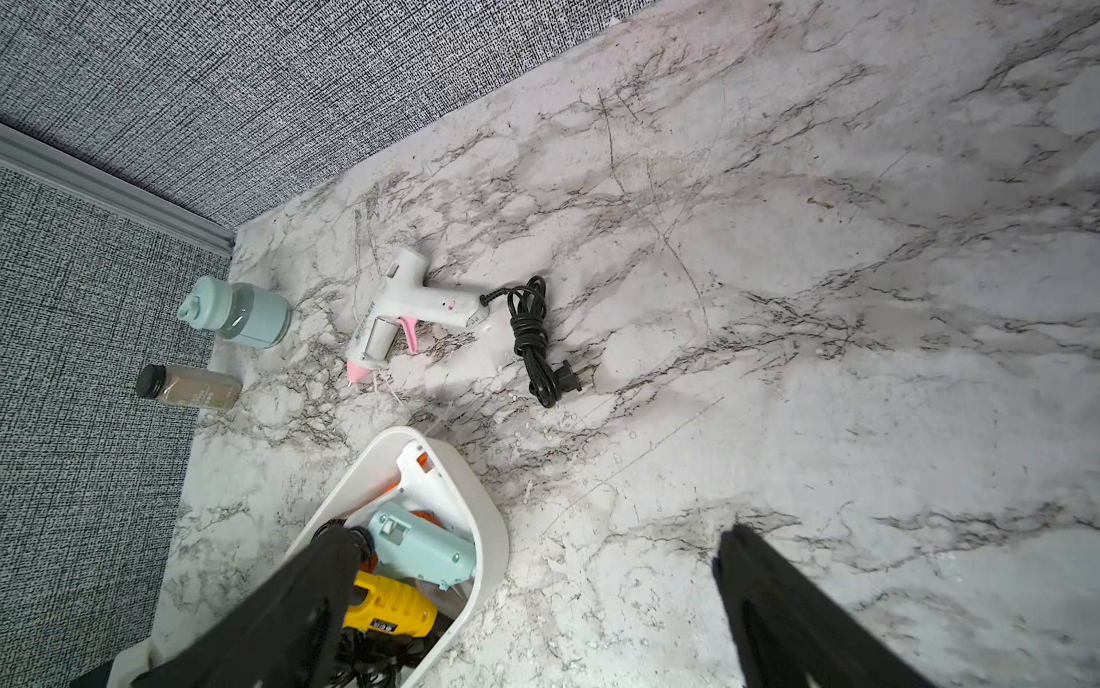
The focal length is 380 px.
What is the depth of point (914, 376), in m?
0.249
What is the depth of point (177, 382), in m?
0.507
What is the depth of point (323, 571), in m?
0.084
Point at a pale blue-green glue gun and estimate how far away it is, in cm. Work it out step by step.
Position in the image: (416, 545)
Opposite edges: (406, 577), (433, 525)
Apparent size = sqrt((433 - 406)**2 + (577 - 525)**2) = 59 px
Actual size ~ 4.8 cm
Depth = focal length * actual size / apparent size = 380 * 4.8 / 59 = 30.9 cm
